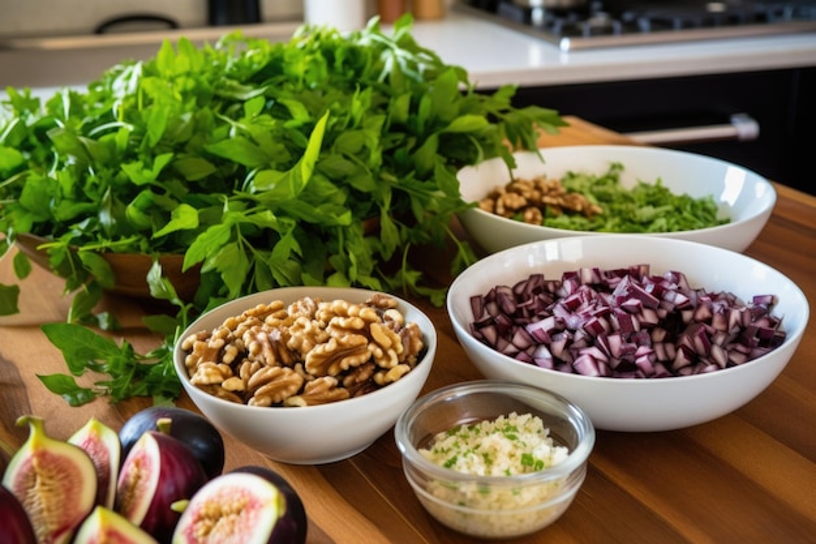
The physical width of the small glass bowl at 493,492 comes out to 9 cm.
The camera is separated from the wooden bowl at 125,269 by 94 cm.
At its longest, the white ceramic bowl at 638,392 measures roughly 20 cm.
